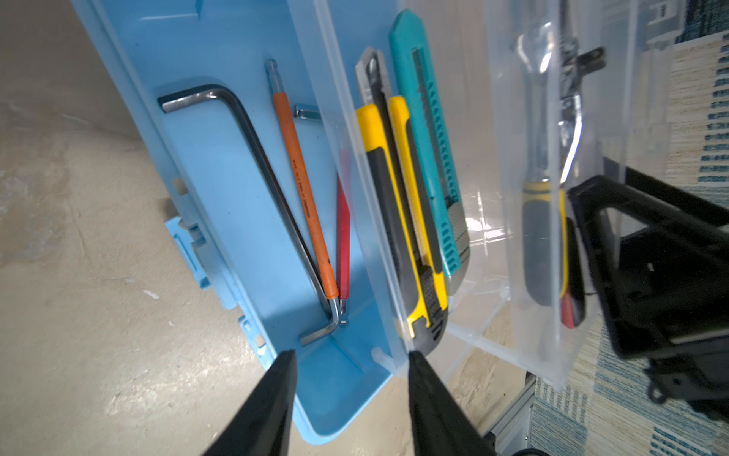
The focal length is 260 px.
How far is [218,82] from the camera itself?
0.167m

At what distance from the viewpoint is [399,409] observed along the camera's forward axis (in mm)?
325

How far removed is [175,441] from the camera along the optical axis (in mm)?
182

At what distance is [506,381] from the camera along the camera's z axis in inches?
20.42

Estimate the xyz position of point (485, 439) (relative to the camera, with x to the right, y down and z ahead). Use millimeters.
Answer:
(256, 385, 480)

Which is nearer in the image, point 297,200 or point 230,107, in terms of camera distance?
point 230,107

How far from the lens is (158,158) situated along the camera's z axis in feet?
0.337

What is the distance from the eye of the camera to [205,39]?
0.527 ft

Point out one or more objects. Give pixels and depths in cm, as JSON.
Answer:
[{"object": "teal utility knife", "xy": [429, 137], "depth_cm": 15.4}, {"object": "red-sleeved hex key", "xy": [343, 230], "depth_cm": 23.3}, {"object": "orange-sleeved hex key", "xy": [304, 189], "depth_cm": 20.1}, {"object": "silver L-shaped hex key", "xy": [256, 149], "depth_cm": 18.2}, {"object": "yellow-and-black utility knife", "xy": [399, 222], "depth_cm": 13.4}]

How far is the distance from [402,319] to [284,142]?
14.6 centimetres

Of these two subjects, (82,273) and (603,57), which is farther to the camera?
(82,273)

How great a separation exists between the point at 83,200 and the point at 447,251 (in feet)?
0.700

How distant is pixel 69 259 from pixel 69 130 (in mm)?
65

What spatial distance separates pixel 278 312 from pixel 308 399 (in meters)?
0.064

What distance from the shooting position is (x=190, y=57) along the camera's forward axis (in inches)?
6.19

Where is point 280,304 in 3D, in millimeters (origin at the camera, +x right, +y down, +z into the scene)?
(-57, 65, 211)

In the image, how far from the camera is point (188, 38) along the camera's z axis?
155mm

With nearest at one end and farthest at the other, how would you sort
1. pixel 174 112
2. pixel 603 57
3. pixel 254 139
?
pixel 603 57 < pixel 174 112 < pixel 254 139
